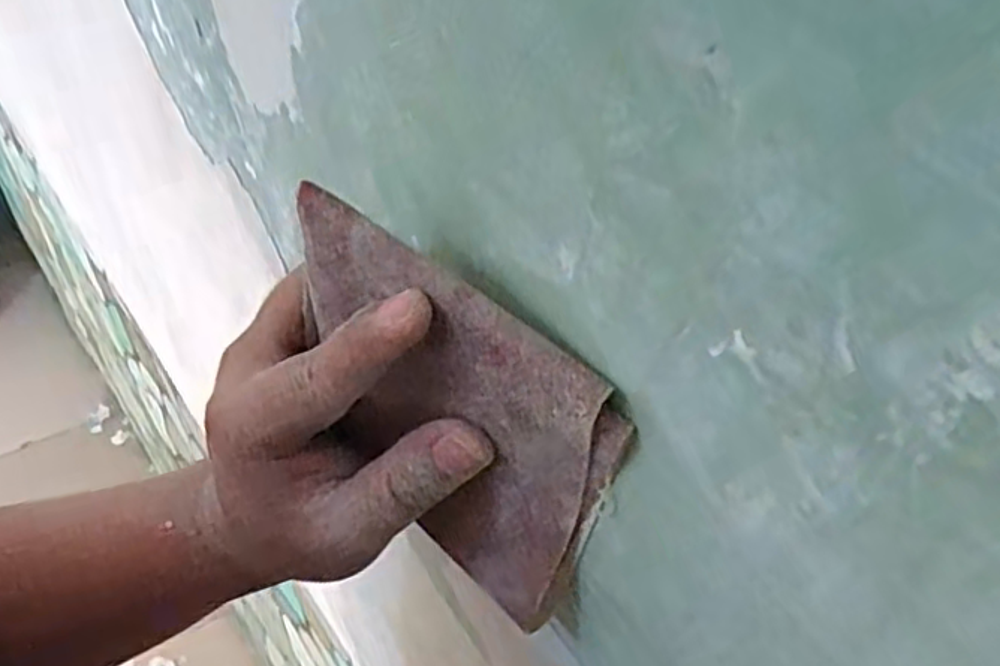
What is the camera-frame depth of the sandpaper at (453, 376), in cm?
26.6
